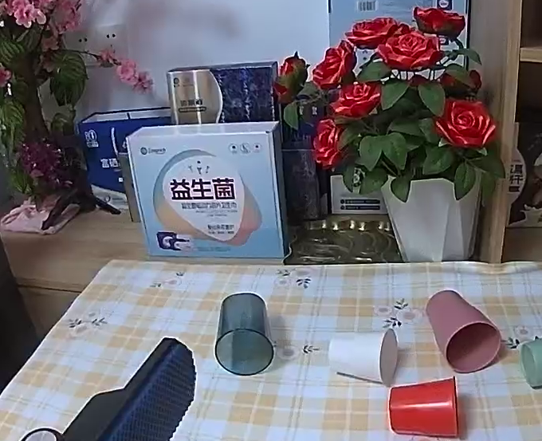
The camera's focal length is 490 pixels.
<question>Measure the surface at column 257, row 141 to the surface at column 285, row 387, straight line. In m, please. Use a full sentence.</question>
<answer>The 3D distance between the surface at column 257, row 141 and the surface at column 285, row 387 comes to 0.406 meters.</answer>
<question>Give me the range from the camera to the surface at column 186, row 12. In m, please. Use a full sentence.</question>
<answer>From the lens, the surface at column 186, row 12 is about 1.009 meters away.</answer>
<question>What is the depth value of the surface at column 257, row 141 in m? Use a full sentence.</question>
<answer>The surface at column 257, row 141 appears at a camera distance of 0.794 meters.</answer>
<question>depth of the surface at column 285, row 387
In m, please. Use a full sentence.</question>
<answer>From the viewpoint of this photo, the surface at column 285, row 387 is 0.546 meters away.</answer>
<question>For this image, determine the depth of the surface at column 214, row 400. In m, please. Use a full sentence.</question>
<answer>In this image, the depth of the surface at column 214, row 400 is roughly 0.537 meters.</answer>
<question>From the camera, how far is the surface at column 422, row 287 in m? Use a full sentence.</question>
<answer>From the viewpoint of this photo, the surface at column 422, row 287 is 0.691 meters away.</answer>
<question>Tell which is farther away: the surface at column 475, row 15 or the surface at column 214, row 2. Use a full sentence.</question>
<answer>Between the surface at column 214, row 2 and the surface at column 475, row 15, the one that lies farther from the camera is the surface at column 214, row 2.</answer>
